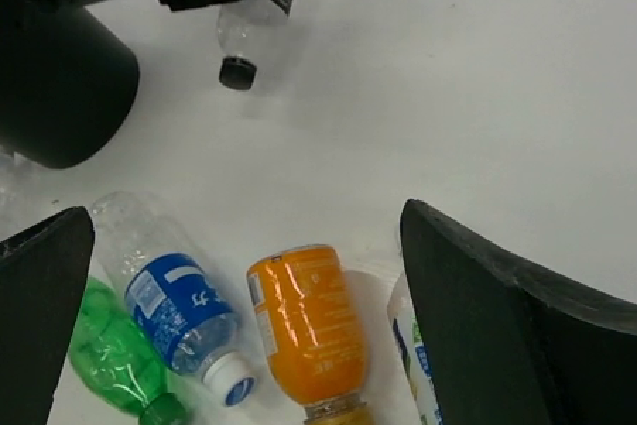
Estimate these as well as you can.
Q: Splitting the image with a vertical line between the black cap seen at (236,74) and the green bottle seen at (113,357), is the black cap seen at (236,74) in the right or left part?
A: right
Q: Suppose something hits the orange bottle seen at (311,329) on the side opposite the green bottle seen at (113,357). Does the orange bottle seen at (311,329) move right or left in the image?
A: left
